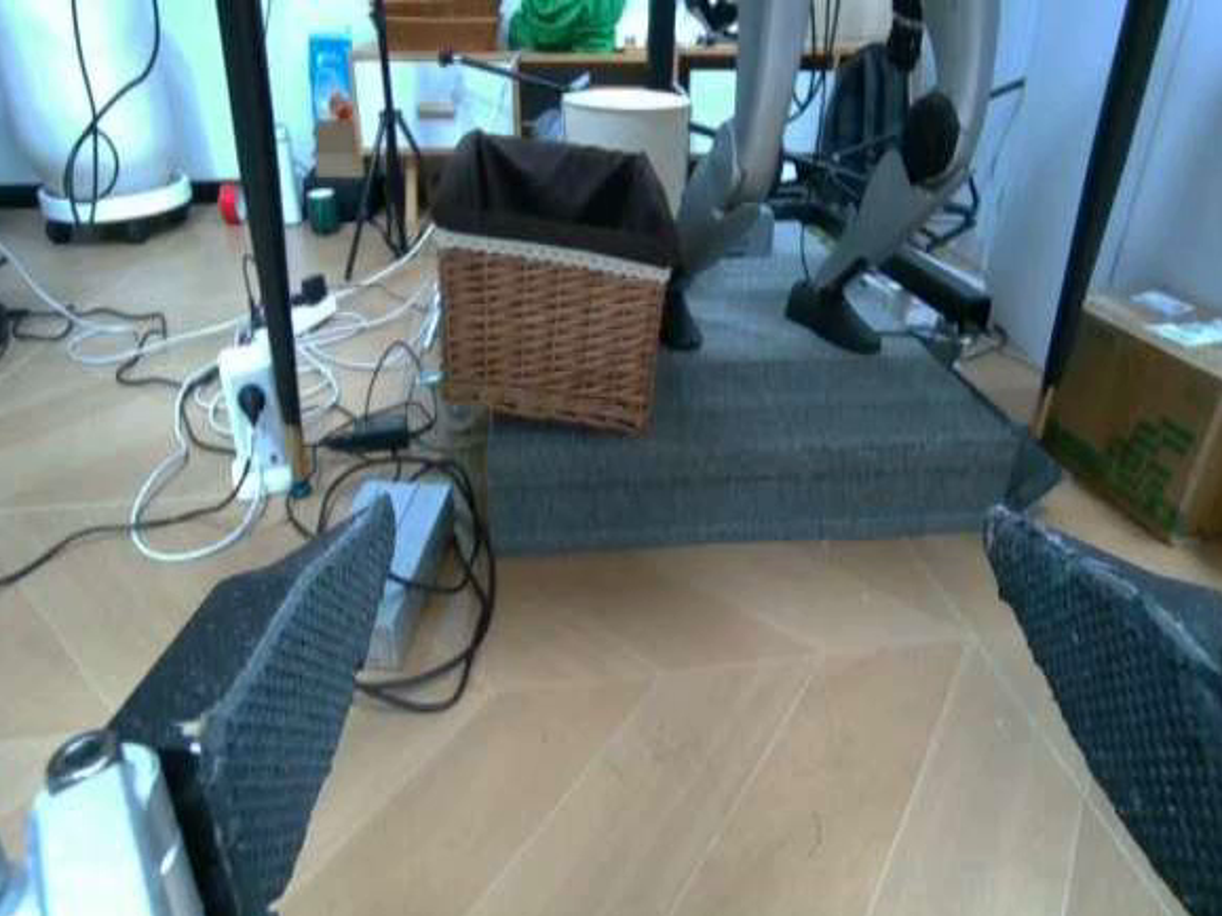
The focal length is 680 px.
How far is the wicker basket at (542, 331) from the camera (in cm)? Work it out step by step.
Physical size ≈ 28.5 cm
Opposite edges: (446, 317), (657, 349)
Size in pixels = √((657 − 446)² + (349 − 317)²) = 213 px
Depth = focal length × physical size ÷ size in pixels = 680 × 28.5 ÷ 213 = 91.0 cm
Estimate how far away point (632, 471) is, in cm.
94.9
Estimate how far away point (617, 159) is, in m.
1.23
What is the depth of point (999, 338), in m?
1.61
